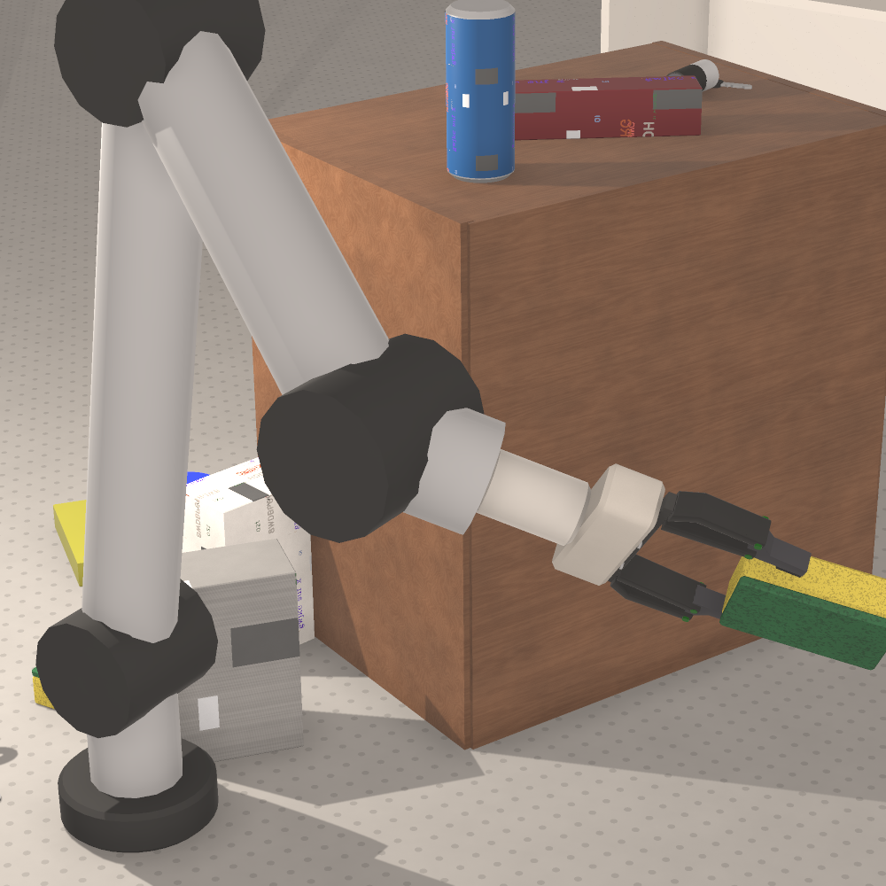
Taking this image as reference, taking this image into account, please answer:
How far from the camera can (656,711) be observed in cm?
190.0

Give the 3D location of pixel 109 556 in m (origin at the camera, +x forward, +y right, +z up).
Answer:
(1.634, -0.241, -0.082)

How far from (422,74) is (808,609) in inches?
99.24

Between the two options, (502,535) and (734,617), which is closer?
(734,617)

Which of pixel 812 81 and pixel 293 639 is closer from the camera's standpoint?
pixel 293 639

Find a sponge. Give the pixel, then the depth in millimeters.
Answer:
[811,609], 1329 millimeters

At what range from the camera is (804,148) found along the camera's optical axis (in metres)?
1.834

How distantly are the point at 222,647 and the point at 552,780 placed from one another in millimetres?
284

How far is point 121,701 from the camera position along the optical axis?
1.659 m

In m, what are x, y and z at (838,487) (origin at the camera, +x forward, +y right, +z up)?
(2.002, 0.350, -0.040)

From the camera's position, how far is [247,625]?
1.794 m

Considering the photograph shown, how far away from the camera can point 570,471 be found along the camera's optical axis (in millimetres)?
1805

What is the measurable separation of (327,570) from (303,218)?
649 millimetres

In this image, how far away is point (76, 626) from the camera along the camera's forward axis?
1.657 m

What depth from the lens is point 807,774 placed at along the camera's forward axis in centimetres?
180.9

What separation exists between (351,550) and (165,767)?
285 mm

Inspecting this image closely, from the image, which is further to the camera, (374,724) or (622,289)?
(374,724)

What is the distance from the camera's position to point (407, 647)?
1.886 m
